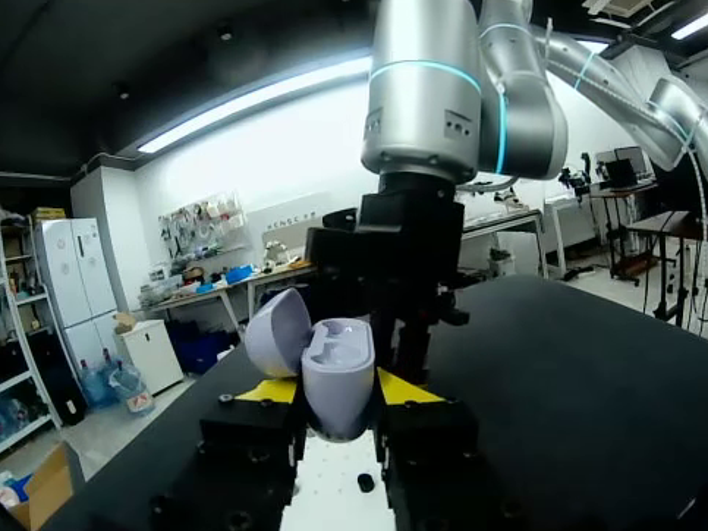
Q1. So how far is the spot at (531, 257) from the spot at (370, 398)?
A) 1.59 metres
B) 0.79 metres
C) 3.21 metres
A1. C) 3.21 metres

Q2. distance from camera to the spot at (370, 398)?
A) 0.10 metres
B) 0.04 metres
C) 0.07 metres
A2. A) 0.10 metres

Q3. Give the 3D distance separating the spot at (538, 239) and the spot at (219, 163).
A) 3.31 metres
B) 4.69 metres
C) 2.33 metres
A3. A) 3.31 metres

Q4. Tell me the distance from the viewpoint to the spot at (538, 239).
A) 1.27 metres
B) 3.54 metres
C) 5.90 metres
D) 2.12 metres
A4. D) 2.12 metres

